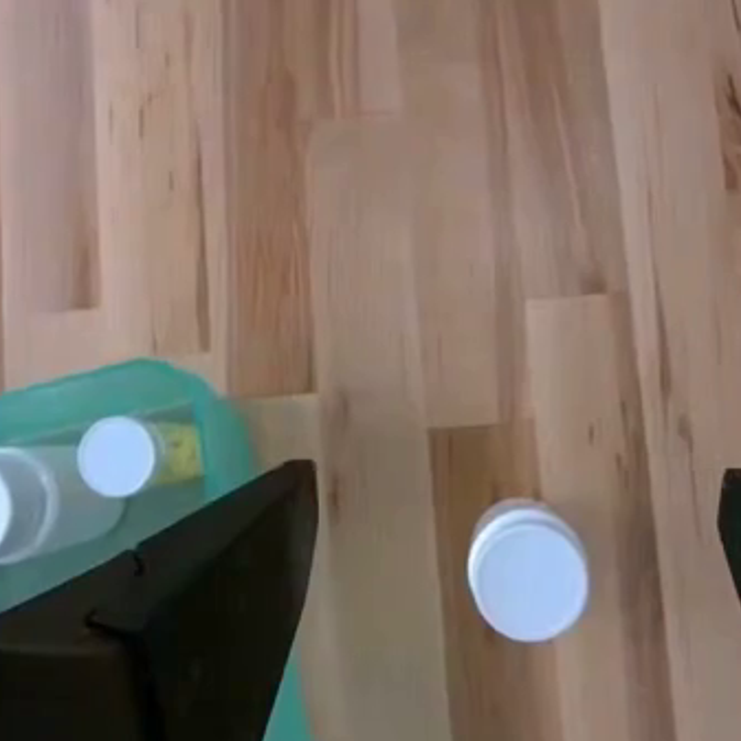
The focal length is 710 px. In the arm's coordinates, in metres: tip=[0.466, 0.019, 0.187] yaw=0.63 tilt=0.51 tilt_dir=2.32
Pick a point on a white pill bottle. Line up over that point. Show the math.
White pill bottle: at (528, 572)
Going straight down, the gripper lands at: (522, 497)
Gap right in the picture ≈ 0.001 m
Gap up in the picture ≈ -0.022 m
Picture right, in the arm's axes = (cos(yaw), sin(yaw)) = (cos(0.63), sin(0.63)) = (0.808, 0.589)
Picture up, in the arm's axes = (-sin(yaw), cos(yaw)) = (-0.589, 0.808)
Move = gap right × picture right + gap up × picture up = 0.001 × (0.808, 0.589) + (-0.022) × (-0.589, 0.808) = (0.014, -0.017) m
Target = tip + move = (0.466, 0.019) + (0.014, -0.017) = (0.480, 0.002) m
Length of the move = √(0.014² + (-0.017)²) = 0.022 m
Already lined up (within 0.02 m)? 0.022 ≥ 0.02, so no
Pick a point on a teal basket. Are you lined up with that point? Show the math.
Teal basket: at (20, 429)
Going straight down, the gripper lands at: (522, 497)
Gap right in the picture ≈ -0.170 m
Gap up in the picture ≈ 0.024 m
Picture right, in the arm's axes = (cos(yaw), sin(yaw)) = (cos(0.63), sin(0.63)) = (0.808, 0.589)
Picture up, in the arm's axes = (-sin(yaw), cos(yaw)) = (-0.589, 0.808)
Move = gap right × picture right + gap up × picture up = -0.170 × (0.808, 0.589) + 0.024 × (-0.589, 0.808) = (-0.151, -0.081) m
Target = tip + move = (0.466, 0.019) + (-0.151, -0.081) = (0.315, -0.062) m
Length of the move = √((-0.151)² + (-0.081)²) = 0.171 m
Lined up (within 0.02 m)? 0.171 ≥ 0.02, so no
